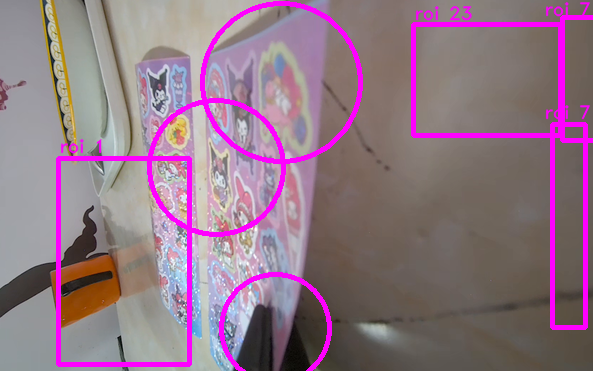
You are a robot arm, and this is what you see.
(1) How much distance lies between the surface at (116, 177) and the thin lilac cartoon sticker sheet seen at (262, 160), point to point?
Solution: 11.3 inches
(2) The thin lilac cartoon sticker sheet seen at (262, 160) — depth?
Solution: 3.4 inches
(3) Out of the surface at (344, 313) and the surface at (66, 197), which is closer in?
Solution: The surface at (344, 313)
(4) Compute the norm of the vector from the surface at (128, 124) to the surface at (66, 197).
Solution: 15.1 inches
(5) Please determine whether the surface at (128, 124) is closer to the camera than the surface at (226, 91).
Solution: Nope
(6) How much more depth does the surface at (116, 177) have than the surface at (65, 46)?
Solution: 3.8 inches
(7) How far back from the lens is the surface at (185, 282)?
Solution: 6.1 inches
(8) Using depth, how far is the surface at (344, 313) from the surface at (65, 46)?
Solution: 10.9 inches
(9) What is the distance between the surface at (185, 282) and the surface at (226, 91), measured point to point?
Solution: 4.9 inches
